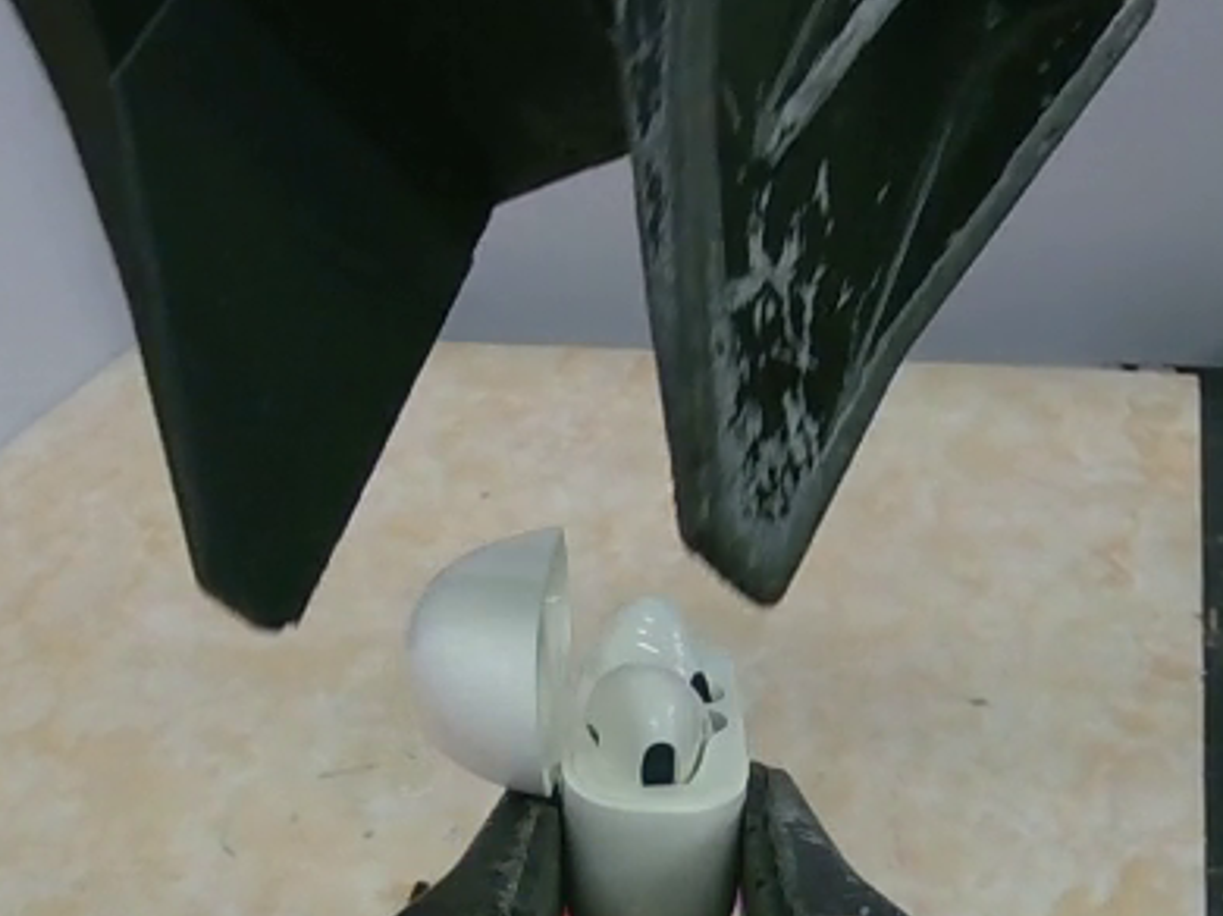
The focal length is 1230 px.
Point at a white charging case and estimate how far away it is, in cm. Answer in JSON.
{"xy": [631, 735], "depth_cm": 12.8}
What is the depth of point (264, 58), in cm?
15.8
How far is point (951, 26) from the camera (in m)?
0.122
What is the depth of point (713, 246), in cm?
9.6
